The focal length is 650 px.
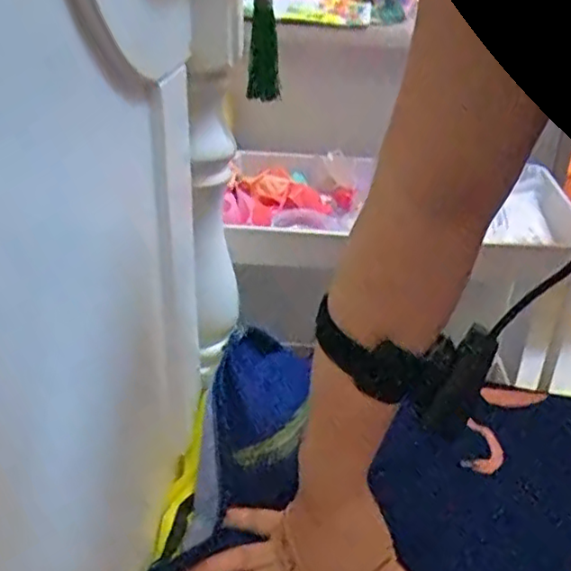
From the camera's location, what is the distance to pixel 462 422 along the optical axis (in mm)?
493

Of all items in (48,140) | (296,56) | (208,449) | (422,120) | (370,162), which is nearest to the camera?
(48,140)

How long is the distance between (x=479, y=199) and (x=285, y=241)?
23.1 centimetres

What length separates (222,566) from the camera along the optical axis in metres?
0.438

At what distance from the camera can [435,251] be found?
36.5 cm

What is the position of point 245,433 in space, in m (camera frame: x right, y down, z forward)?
(-0.030, 0.111, 0.491)

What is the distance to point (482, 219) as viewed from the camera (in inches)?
14.33

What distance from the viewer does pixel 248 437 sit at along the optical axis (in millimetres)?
491

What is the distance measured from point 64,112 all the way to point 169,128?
11.6 cm

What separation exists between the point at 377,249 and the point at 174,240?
13.6 cm

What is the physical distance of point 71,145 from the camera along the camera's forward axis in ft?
0.935

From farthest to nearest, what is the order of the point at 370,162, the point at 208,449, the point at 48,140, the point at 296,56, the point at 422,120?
the point at 370,162, the point at 296,56, the point at 208,449, the point at 422,120, the point at 48,140

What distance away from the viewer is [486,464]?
1.592 feet

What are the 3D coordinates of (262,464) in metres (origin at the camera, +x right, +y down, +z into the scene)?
(-0.017, 0.133, 0.485)

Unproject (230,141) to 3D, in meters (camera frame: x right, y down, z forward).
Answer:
(-0.041, -0.106, 0.479)

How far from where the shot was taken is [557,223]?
612 mm

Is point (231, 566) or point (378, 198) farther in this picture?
point (231, 566)

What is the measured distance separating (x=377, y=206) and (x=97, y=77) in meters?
0.156

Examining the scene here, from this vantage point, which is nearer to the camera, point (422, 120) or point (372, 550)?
point (422, 120)

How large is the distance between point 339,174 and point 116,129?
0.369 meters

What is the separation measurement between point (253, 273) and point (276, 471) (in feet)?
0.529

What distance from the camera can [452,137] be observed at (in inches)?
13.80

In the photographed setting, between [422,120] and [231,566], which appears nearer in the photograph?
[422,120]
